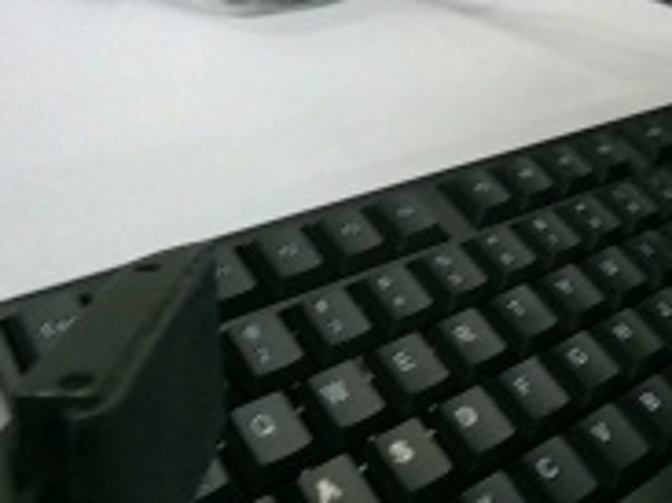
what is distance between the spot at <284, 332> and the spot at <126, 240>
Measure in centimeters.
6.4
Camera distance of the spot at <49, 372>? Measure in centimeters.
7.6
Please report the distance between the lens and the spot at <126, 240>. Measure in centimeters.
22.2
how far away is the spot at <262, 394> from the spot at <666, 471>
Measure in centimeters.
9.5
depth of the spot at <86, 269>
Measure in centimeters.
21.2
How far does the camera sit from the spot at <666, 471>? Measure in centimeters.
18.1
